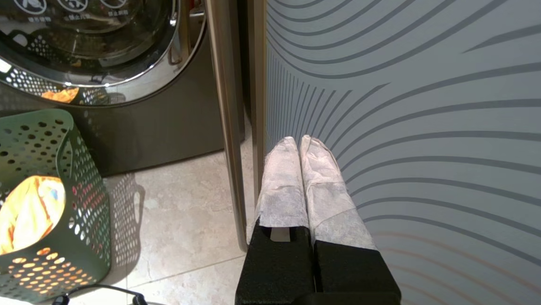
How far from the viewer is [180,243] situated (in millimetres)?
827

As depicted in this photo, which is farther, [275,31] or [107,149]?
[107,149]

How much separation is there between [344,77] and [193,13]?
1.825 feet

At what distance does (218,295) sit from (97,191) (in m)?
0.411

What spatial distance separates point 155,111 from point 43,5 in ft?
1.027

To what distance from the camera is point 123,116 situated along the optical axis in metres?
0.803

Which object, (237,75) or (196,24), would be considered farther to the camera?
(237,75)

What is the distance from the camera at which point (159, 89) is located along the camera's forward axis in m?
0.769

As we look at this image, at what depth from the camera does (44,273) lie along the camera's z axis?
60.2 cm

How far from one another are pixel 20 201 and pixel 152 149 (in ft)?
1.095

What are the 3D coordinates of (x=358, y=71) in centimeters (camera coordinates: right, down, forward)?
(6.0, -5.5, 20.9)

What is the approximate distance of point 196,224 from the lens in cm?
86.3

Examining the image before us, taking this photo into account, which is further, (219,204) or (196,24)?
(219,204)

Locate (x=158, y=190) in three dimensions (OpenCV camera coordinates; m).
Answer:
(-0.343, 0.114, 0.932)

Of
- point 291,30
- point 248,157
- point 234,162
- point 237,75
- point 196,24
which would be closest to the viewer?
point 291,30

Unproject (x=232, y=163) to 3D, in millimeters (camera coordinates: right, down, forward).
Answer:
(-60, 16, 484)

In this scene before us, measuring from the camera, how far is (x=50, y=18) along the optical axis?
0.606 meters

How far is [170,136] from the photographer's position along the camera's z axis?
0.902 meters

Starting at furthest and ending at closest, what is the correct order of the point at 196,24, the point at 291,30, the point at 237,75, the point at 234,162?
the point at 237,75, the point at 196,24, the point at 234,162, the point at 291,30

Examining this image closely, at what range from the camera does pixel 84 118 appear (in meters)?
0.777

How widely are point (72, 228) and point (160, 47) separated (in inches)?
16.74

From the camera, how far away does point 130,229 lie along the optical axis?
848 mm

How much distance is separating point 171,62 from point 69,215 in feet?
1.295
